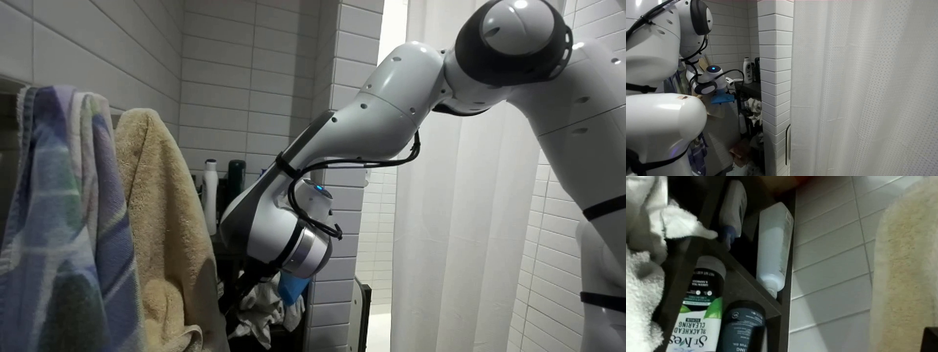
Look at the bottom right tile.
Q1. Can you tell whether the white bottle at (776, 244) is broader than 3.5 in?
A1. no

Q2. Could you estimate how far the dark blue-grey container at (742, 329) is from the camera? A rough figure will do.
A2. roughly 17 in

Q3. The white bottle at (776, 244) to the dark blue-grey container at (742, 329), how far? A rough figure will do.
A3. roughly 8 in

